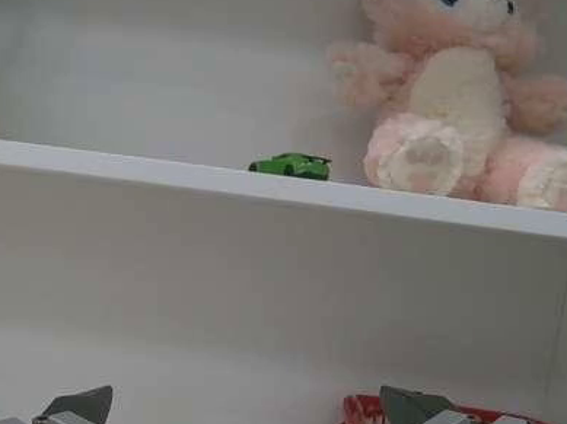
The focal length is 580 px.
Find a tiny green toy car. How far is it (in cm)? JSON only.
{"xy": [290, 166], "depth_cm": 48.3}
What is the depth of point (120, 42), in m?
0.66
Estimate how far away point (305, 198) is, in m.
0.44
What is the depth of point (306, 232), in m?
0.68
